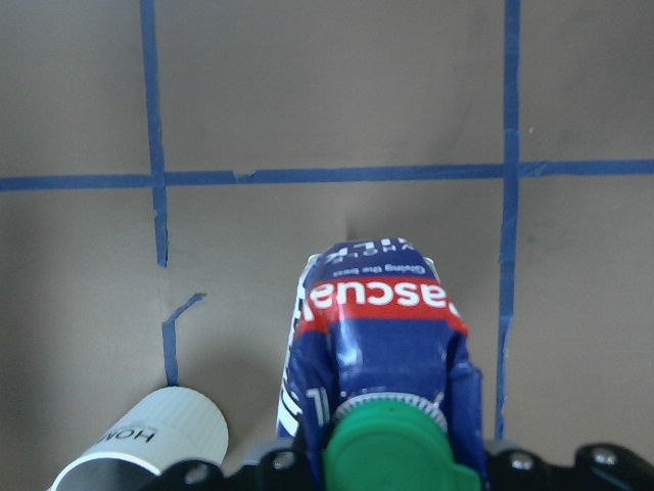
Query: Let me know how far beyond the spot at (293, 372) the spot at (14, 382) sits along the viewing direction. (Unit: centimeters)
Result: 23.7cm
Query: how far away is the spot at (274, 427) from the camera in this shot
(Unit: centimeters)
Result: 35.7cm
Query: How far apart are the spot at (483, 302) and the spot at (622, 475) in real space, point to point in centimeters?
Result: 23.3cm
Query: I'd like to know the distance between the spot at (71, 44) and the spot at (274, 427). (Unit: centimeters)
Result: 31.1cm
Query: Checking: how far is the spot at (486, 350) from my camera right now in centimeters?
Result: 33.6cm
